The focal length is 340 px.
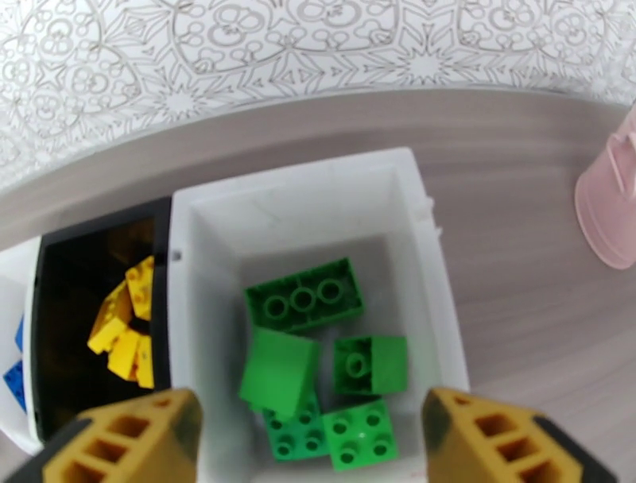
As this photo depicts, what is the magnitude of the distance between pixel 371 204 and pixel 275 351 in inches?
3.59

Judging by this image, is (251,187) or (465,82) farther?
(465,82)

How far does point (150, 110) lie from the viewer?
0.30 metres

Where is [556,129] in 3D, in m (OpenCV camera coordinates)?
(0.225, -0.106, 0.229)

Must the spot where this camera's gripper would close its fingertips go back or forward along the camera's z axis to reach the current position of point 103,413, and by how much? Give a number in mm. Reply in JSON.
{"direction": "back", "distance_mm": 26}

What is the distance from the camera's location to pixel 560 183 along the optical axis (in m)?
0.21

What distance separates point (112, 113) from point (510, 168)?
0.39 metres

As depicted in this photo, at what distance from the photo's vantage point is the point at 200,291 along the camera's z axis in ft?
0.49

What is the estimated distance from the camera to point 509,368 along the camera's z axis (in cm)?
17.1

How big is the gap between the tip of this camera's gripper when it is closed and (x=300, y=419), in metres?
0.09

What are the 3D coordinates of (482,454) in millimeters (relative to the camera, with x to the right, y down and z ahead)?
(36, 46, 53)

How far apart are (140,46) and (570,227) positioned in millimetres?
389

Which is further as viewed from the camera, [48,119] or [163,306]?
[48,119]

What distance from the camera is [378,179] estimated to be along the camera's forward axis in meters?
0.16

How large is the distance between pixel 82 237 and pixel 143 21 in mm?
184

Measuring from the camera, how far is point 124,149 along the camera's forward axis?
0.29 meters

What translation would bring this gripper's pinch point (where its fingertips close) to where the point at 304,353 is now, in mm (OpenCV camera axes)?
(-7, 2, 61)

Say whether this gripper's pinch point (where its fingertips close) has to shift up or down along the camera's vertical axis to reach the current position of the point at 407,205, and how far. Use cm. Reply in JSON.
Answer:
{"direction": "up", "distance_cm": 6.5}

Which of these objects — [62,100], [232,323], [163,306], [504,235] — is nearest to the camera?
[163,306]

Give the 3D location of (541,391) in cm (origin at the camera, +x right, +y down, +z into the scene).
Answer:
(15.0, 9.7, 16.0)

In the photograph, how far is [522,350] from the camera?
0.17 meters

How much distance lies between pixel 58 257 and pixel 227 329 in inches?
5.23

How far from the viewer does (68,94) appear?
245 millimetres

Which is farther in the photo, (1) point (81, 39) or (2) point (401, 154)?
(1) point (81, 39)

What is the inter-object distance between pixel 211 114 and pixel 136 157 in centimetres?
8.9

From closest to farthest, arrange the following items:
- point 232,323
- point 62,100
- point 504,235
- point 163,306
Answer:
point 163,306 < point 232,323 < point 504,235 < point 62,100

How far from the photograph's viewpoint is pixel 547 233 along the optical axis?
0.649 ft
